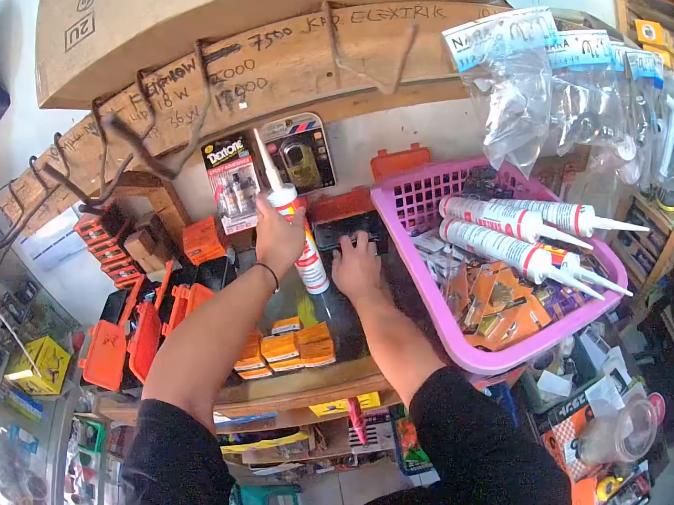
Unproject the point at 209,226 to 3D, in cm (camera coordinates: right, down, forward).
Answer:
(-28.1, -6.0, 60.7)

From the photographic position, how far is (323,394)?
0.426m

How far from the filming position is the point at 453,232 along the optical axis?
481 mm

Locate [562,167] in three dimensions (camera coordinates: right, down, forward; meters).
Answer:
(0.687, -0.263, 0.667)

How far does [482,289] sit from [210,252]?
53.1 centimetres

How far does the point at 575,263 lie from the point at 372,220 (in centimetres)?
41.3

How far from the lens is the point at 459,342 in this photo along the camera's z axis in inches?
11.33

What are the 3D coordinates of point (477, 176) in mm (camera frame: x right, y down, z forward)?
(297, -163, 556)

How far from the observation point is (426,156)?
0.640 metres

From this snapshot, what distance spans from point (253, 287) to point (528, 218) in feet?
1.326

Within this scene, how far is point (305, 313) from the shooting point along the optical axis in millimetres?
723

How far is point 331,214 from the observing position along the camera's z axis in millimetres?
642

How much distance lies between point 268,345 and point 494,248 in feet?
1.203

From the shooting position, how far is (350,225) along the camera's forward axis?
62.2 centimetres

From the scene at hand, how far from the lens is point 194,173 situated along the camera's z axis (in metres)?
0.636

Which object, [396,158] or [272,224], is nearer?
[272,224]

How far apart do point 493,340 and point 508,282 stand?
80 mm

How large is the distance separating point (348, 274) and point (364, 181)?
264 mm

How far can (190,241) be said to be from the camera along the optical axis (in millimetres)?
610
